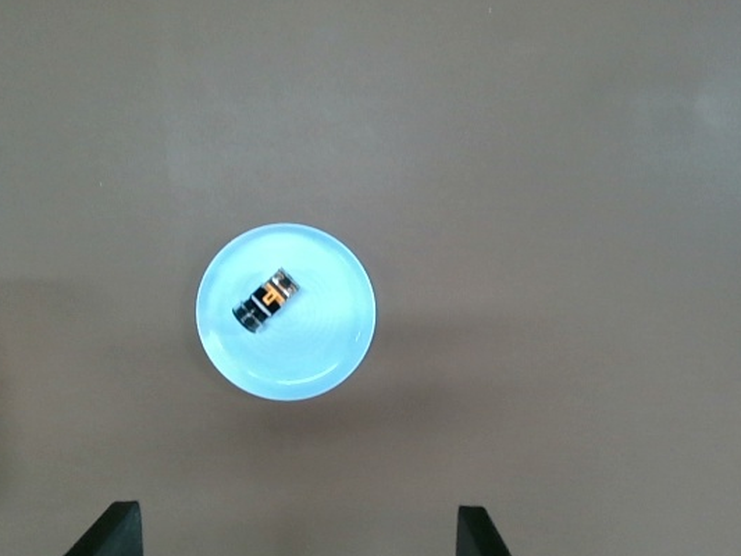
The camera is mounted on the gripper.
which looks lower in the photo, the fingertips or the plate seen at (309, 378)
the fingertips
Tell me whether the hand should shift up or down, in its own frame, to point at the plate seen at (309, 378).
down
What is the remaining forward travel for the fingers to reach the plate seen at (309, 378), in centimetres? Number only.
41.8
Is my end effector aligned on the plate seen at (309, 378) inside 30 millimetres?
no
